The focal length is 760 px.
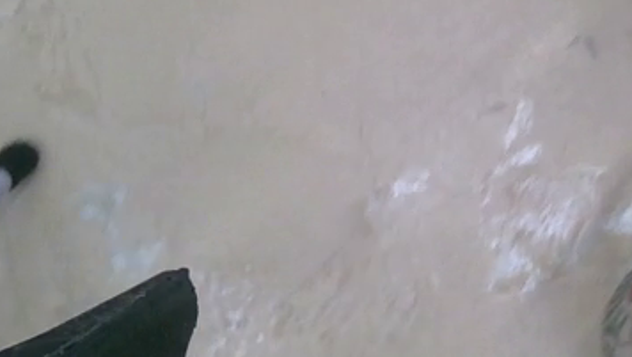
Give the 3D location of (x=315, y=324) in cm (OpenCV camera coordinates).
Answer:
(0.1, 8.3, 44.5)

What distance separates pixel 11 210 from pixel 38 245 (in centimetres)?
2.5

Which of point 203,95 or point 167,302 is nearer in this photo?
point 167,302

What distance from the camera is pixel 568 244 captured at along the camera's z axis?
43.8cm

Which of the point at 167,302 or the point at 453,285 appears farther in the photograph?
the point at 453,285

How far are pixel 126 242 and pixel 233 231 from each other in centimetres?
5.9

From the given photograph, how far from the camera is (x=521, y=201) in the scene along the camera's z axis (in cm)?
44.1

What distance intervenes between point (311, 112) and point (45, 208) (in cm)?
15.6

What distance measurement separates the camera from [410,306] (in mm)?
442

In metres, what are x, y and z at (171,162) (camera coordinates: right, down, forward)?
(-0.079, -0.009, 0.455)

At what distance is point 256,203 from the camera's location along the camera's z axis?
0.451 metres

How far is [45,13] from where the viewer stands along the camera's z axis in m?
0.464

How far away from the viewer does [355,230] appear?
1.466 feet

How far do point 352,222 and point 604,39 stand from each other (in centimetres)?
18.9

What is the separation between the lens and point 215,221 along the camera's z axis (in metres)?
0.452

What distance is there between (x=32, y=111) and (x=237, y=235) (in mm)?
133

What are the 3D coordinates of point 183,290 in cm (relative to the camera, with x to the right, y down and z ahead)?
(-2.3, 2.0, 14.8)

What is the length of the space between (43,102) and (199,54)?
9.0cm

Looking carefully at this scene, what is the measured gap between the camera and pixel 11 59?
46.4 centimetres

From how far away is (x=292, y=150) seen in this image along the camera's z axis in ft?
1.481
